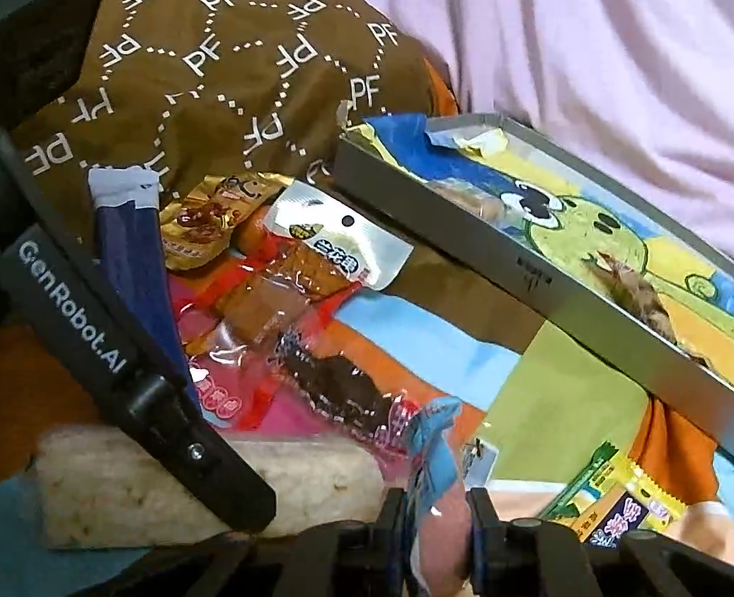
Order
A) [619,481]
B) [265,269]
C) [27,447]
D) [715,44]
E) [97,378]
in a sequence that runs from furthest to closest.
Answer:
[715,44]
[265,269]
[619,481]
[27,447]
[97,378]

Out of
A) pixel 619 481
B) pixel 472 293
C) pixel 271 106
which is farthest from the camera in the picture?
pixel 271 106

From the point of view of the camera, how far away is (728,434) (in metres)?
0.239

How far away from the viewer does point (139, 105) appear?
310 millimetres

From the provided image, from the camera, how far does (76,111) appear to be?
0.310 meters

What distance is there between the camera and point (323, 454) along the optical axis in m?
0.183

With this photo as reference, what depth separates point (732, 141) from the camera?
0.411 meters

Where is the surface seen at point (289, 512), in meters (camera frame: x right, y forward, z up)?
(-0.028, 0.169, -0.072)

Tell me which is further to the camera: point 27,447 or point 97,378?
point 27,447

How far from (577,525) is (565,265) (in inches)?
8.11

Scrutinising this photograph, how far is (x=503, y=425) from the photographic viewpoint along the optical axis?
249 millimetres

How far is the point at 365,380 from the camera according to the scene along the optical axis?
0.237 meters

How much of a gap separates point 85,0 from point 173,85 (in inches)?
8.64

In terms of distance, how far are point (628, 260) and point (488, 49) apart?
0.266 meters

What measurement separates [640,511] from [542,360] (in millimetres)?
98

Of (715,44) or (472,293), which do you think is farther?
(715,44)

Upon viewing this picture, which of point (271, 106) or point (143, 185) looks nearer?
point (143, 185)

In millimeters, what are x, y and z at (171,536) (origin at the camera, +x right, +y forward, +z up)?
(-65, 148, -73)

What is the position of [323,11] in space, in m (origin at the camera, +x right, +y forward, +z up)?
(-0.042, 0.393, 0.241)

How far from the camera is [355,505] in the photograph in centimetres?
18.0

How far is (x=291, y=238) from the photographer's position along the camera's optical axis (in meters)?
0.286

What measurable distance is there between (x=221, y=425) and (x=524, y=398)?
15.0 centimetres

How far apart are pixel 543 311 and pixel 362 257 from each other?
110 millimetres
